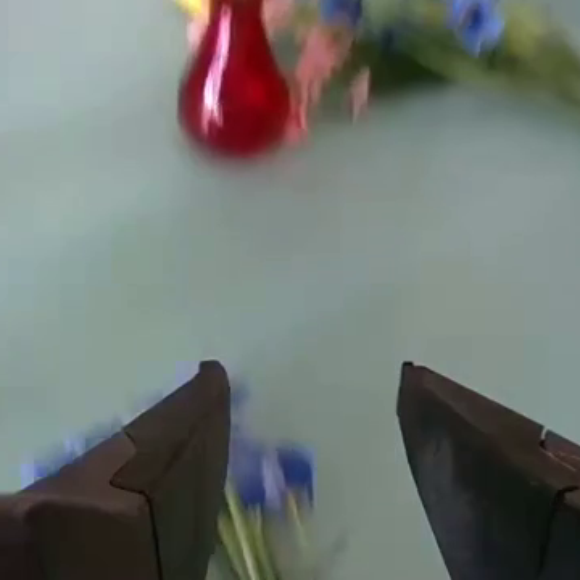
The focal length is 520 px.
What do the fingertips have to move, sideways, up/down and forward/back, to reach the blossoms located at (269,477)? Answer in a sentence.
My fingers reach the blossoms located at (269,477) once I move 11 mm to the left, 97 mm down and 89 mm forward.
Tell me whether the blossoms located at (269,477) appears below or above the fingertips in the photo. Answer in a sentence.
In the photo, the blossoms located at (269,477) is below the fingertips.
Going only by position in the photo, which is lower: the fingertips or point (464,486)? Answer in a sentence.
In the photo, point (464,486) appears lower than the fingertips.
